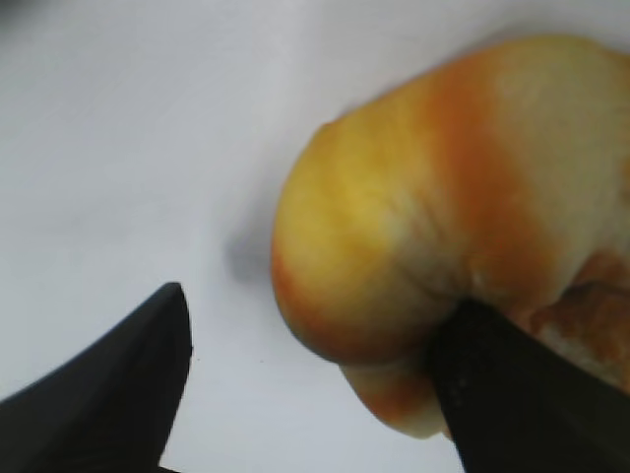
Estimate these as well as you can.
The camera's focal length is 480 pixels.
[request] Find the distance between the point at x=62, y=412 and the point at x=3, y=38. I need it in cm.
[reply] 9.2
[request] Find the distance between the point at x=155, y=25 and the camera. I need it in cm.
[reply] 10.6
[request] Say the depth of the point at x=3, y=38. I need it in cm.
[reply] 11.5
